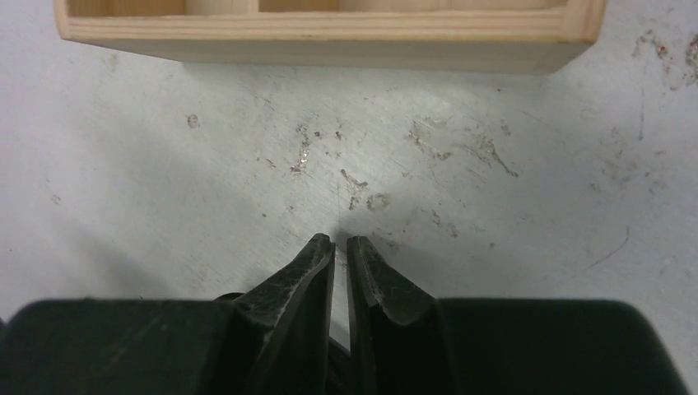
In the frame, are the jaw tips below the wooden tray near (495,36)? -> Yes.
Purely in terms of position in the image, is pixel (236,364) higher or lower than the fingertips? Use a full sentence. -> Pixel (236,364) is lower in the image.
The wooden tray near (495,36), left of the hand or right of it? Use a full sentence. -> Relative to the end effector, the wooden tray falls on the right.
